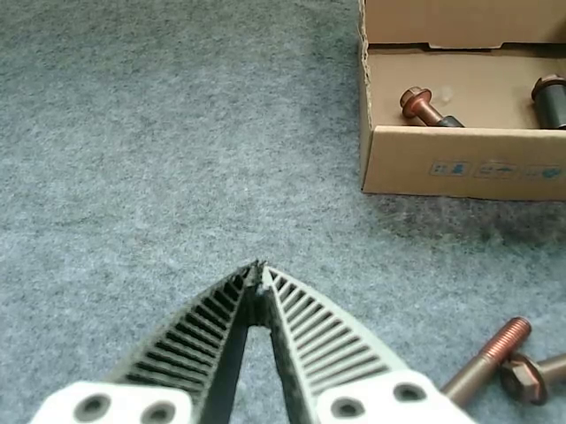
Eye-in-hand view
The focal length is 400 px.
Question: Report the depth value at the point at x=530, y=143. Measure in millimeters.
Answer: Around 184 millimeters.

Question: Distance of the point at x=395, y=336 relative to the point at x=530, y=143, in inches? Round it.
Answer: Around 4 inches.

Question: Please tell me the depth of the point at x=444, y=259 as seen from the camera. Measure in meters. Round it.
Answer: Around 0.21 meters.

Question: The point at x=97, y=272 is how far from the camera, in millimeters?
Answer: Around 215 millimeters.

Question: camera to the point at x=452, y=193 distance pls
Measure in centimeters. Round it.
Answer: Around 22 centimeters.

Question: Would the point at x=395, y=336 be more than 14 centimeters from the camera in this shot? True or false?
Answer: True.

